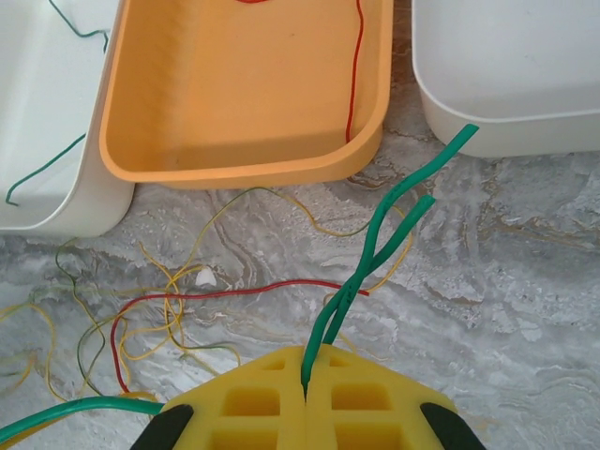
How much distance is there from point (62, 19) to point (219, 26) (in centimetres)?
26.8

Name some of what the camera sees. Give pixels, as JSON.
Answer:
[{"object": "green cable", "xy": [345, 298]}]

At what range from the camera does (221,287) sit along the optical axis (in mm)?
324

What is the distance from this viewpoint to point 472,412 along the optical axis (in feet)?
0.79

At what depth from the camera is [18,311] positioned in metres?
0.40

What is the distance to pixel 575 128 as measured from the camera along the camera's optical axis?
209 millimetres

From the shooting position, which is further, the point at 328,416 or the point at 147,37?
the point at 147,37

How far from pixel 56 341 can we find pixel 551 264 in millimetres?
448

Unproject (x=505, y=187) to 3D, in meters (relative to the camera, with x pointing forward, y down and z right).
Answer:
(0.266, -0.028, 0.149)

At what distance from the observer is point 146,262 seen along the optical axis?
357 millimetres

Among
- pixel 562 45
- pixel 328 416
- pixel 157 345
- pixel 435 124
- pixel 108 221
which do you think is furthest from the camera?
pixel 108 221

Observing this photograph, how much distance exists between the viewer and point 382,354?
267 millimetres

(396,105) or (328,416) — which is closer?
(328,416)

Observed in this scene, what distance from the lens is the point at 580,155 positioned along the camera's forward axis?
0.26 meters

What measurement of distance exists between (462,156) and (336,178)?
0.324ft

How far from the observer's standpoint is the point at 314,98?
33.1 cm

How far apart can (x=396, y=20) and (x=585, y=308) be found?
27.5 cm

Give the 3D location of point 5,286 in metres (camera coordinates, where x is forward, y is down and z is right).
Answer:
(0.415, 0.070, -0.339)
